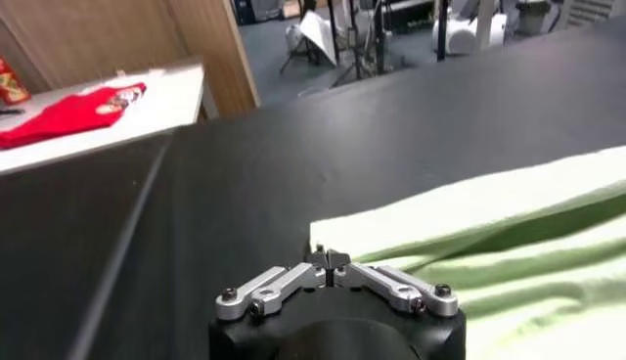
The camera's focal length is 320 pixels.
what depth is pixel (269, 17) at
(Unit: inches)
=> 226 inches
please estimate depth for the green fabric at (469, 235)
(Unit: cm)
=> 26 centimetres
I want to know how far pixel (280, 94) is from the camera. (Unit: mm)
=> 2826 millimetres
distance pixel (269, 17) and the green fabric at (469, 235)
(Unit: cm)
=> 631 centimetres
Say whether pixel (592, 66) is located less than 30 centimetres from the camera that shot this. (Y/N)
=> N
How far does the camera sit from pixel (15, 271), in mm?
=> 362 millimetres
